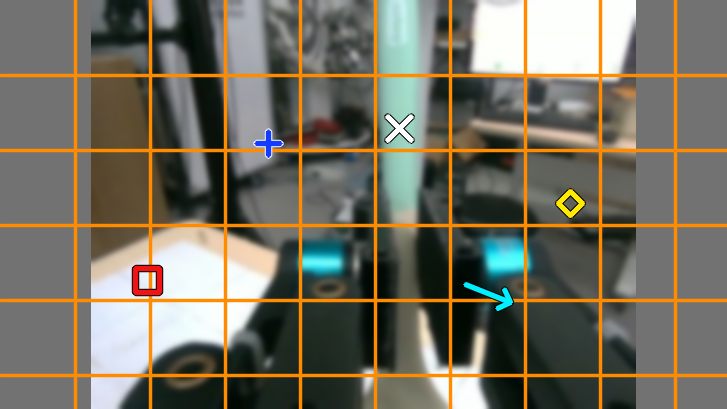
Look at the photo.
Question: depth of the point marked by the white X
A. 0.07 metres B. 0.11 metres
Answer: B.

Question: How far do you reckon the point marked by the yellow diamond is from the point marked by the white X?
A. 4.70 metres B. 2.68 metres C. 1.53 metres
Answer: B.

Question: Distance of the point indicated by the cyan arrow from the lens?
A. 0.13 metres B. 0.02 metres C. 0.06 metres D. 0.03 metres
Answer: C.

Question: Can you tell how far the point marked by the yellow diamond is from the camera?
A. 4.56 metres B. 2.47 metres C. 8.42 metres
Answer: B.

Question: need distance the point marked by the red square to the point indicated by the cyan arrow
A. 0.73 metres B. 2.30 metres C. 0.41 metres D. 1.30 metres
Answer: A.

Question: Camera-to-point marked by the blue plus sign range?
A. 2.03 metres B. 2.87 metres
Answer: B.

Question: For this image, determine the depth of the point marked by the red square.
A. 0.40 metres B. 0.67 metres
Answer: B.

